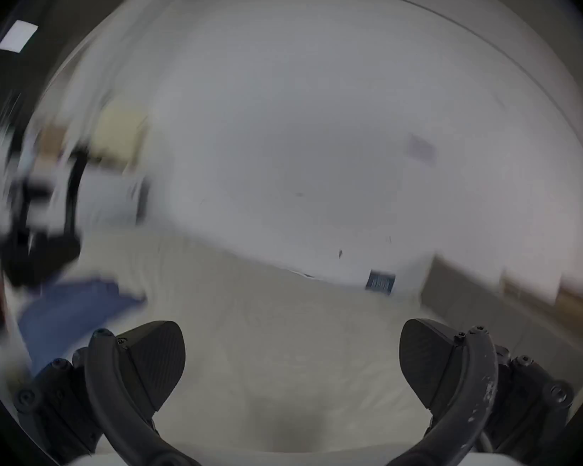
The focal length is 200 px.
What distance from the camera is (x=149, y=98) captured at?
131.6 centimetres

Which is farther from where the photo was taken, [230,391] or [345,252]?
[345,252]

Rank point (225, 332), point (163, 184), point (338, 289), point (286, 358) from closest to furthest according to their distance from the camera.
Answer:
point (286, 358), point (225, 332), point (338, 289), point (163, 184)

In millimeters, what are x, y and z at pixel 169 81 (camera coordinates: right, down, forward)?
(-1135, -1373, 1258)

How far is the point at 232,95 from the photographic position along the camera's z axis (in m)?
1.185

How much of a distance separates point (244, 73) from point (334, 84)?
2.195 ft

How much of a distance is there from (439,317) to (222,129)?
5.704ft

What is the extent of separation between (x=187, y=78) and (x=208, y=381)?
6.549 ft

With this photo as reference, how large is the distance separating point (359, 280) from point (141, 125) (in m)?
2.261

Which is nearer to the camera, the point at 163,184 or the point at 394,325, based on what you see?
the point at 394,325

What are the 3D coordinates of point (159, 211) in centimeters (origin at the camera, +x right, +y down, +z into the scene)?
(-107.5, -16.7, 140.0)

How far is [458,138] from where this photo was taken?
950 millimetres

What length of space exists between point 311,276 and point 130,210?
1436 mm

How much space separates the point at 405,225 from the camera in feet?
3.635

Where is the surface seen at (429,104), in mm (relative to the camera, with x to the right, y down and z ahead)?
(936, -859, 957)

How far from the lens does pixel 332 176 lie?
1.150 meters

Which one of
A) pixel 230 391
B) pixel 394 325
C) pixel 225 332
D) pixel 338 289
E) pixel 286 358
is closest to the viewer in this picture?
pixel 230 391

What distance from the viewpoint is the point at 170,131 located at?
130.9cm

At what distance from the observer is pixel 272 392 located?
1.230ft

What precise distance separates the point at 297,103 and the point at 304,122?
153 mm

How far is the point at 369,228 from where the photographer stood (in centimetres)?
115.1

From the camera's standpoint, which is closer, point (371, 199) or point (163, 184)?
point (371, 199)

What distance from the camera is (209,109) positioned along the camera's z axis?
1227mm
